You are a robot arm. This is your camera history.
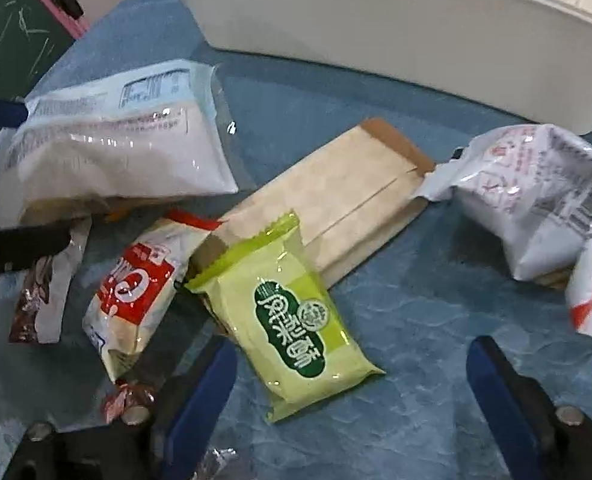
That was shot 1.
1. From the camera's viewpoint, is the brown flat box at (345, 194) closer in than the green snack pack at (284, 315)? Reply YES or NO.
NO
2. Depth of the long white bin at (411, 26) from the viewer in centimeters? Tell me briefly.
About 16.6 cm.
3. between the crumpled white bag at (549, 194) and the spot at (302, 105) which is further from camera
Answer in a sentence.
I think the spot at (302, 105).
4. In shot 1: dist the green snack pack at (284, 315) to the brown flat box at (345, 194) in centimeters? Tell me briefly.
Around 6.2 cm, point to point.
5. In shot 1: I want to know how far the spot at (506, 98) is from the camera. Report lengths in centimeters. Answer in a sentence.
I'd estimate 17.3 cm.
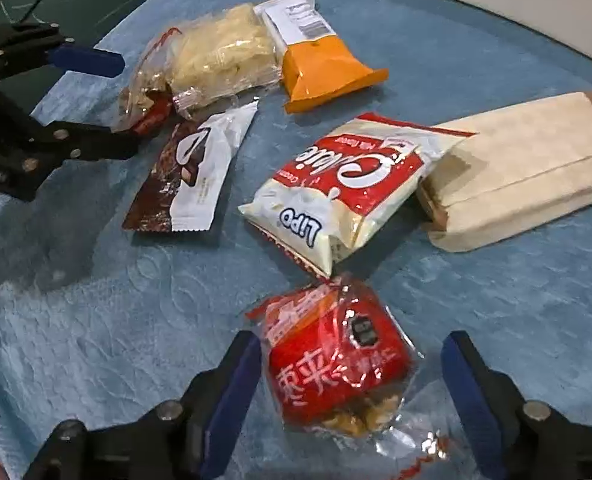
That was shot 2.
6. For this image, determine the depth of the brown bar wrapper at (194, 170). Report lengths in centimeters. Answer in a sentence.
I'd estimate 16.4 cm.
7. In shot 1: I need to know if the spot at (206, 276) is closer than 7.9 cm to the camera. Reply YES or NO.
NO
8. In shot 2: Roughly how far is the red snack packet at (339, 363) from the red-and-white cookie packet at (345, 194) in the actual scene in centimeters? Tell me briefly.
5.2 cm
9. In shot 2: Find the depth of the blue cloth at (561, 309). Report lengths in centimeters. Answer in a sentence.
Its depth is about 11.1 cm.
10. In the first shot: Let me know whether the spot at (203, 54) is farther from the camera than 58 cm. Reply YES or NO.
NO
